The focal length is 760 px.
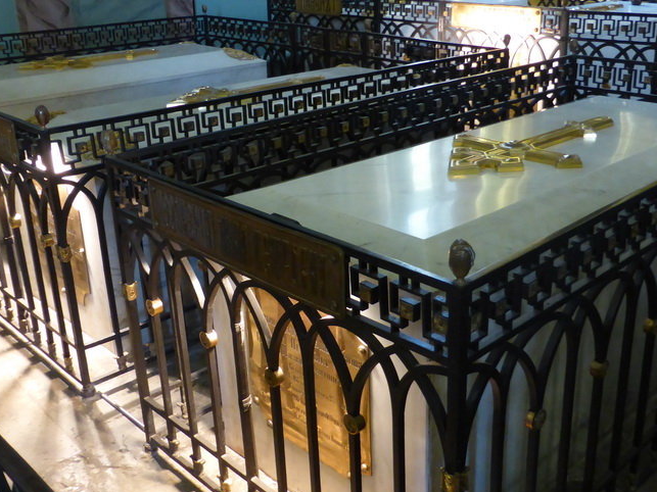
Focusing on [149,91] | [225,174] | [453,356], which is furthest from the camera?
[149,91]

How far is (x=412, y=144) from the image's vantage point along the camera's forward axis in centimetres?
402

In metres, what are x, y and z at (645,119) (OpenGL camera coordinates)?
(1.62, 0.65, -3.82)

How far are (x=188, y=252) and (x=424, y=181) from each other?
0.97 meters

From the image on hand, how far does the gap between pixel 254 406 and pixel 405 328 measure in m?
1.12

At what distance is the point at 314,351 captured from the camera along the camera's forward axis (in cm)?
233

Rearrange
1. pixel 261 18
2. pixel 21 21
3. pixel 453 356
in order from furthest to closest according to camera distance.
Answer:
1. pixel 261 18
2. pixel 21 21
3. pixel 453 356

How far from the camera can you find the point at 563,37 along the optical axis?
199 inches

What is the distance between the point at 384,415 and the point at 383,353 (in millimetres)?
451

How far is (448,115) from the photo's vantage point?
4.07 metres

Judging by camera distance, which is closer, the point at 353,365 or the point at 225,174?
the point at 353,365

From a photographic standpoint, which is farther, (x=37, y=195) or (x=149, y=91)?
(x=149, y=91)

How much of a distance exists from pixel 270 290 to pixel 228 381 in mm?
881

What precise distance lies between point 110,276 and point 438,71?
2.27 m

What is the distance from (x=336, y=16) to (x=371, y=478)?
17.1 ft

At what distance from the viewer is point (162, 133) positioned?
11.3ft

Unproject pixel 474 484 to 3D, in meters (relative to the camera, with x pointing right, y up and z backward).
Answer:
(0.44, -0.72, -2.29)

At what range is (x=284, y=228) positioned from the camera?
2.01 m

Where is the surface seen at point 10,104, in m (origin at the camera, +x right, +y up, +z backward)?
(-1.86, 0.83, -4.54)

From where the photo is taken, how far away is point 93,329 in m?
3.96

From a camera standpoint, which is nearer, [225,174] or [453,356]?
[453,356]

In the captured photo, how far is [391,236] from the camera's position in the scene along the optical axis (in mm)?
2357

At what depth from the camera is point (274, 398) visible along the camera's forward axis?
2.40m
